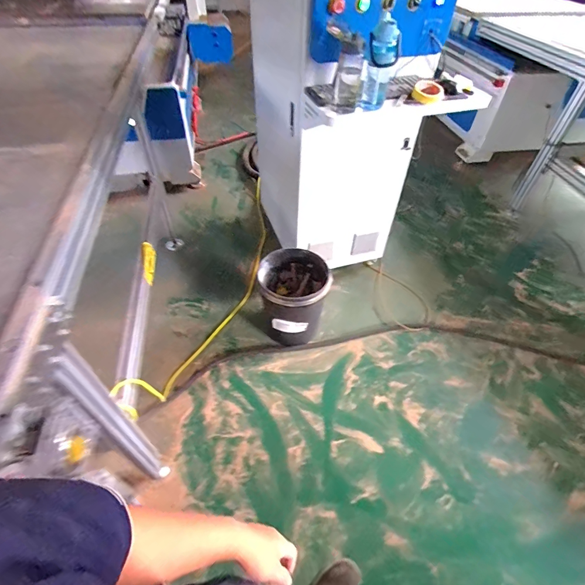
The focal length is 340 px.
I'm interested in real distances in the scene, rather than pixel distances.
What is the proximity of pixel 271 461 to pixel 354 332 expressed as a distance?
0.705m

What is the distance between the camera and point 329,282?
1447mm

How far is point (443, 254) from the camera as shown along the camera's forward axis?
78.88 inches

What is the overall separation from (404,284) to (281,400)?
0.955 meters

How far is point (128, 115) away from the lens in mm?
1365

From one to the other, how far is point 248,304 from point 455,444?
44.76 inches

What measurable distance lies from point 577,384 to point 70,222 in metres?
1.925

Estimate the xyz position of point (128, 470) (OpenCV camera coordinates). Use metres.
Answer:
(-0.539, 0.584, 1.130)

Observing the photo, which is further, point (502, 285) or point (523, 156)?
point (523, 156)

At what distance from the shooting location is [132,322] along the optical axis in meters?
1.156

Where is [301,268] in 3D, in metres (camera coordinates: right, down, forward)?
(0.042, -0.113, 1.594)

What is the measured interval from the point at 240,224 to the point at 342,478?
175.7 cm

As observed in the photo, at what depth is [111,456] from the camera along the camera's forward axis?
1.038m

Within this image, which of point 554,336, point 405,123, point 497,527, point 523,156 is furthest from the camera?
point 523,156

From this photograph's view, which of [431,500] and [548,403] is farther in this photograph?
[548,403]

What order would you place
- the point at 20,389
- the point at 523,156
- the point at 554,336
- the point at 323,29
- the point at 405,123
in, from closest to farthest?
the point at 20,389
the point at 323,29
the point at 405,123
the point at 554,336
the point at 523,156

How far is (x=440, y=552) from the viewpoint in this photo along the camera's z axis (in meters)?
1.105

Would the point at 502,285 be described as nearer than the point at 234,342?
No

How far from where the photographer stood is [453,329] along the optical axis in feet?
5.482

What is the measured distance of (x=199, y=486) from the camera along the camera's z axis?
1.230 m

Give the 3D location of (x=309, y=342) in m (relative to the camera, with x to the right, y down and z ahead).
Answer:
(0.079, 0.235, 1.636)

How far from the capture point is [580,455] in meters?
1.275

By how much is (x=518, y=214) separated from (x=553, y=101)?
0.722 meters
